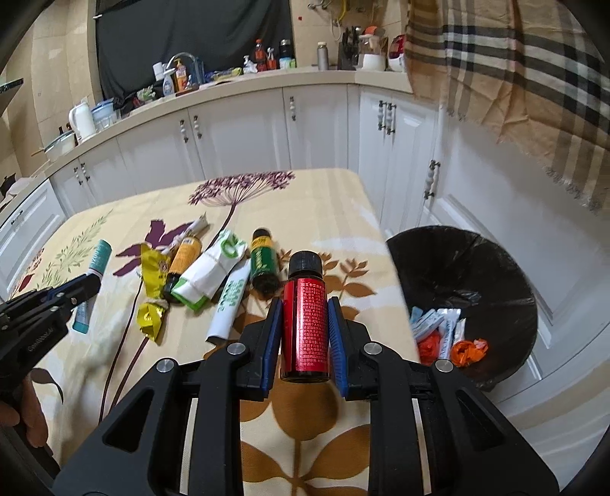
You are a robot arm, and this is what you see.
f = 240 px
Query: Which is nearer to the camera, would you say: point 352,194 or point 174,287?
Result: point 174,287
Query: What distance is point 429,251 from the camera at? A rough figure will do. Don't use digits.
Result: fourteen inches
Query: Estimate how far from the lens point 262,210 is. A rough figure will do. Don't use digits.
Result: eleven inches
Query: What's the camera's distance to point 316,289? A rough figure will do. Don't use digits.
Result: five inches
